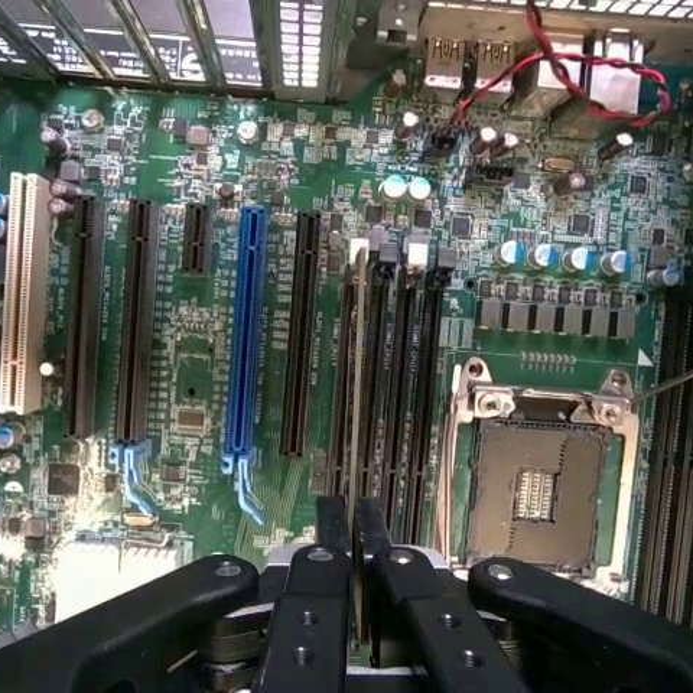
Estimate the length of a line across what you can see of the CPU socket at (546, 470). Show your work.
Actual size ≈ 6.4 cm
Edges: (472, 464), (633, 478)
Apparent size = √((633 - 472)² + (478 - 464)²) = 162 px
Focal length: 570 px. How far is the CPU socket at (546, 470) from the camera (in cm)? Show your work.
Distance from the camera = focal length × actual size / apparent size = 570 × 6.4 / 162 = 22.5 cm
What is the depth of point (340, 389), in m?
0.215
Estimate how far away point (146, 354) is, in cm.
20.9
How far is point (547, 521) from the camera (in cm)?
22.0
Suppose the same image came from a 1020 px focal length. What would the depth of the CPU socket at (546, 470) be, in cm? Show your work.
Distance from the camera = focal length × actual size / apparent size = 1020 × 6.4 / 162 = 40.3 cm
